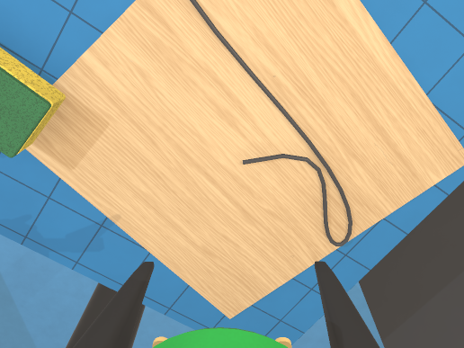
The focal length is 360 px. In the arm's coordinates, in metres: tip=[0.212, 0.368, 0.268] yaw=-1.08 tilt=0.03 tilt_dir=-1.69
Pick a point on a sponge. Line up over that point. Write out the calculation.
Sponge: at (2, 95)
Spot straight below the gripper: (239, 119)
Offset right in the image ≈ -0.192 m
Offset up in the image ≈ 0.036 m
Image right, in the arm's axes = (cos(yaw), sin(yaw)) = (cos(-1.08), sin(-1.08)) = (0.471, -0.882)
Image up, in the arm's axes = (-sin(yaw), cos(yaw)) = (0.882, 0.471)
Move = offset right × image right + offset up × image up = -0.192 × (0.471, -0.882) + 0.036 × (0.882, 0.471) = (-0.059, 0.186) m
Target = tip + move = (0.212, 0.368) + (-0.059, 0.186) = (0.153, 0.554) m
Length of the move = √((-0.059)² + 0.186²) = 0.195 m
Lined up already (within 0.02 m)? 0.195 ≥ 0.02, so no
